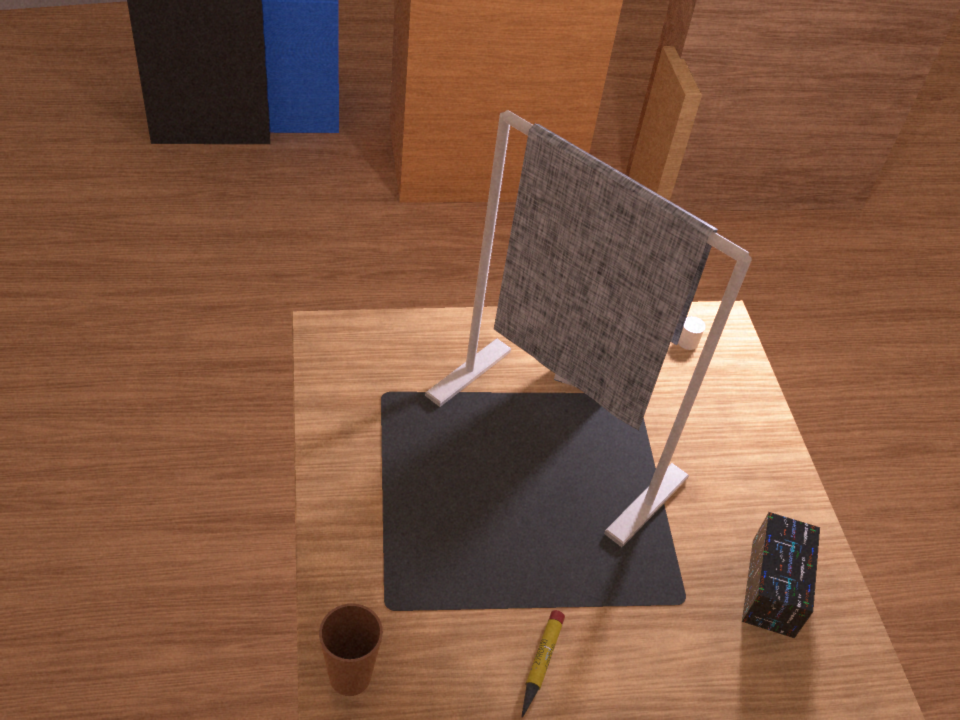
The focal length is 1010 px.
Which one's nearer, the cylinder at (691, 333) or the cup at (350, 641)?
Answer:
the cup
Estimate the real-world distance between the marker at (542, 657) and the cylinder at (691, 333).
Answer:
approx. 0.60 metres
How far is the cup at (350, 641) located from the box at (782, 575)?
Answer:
approx. 0.54 metres
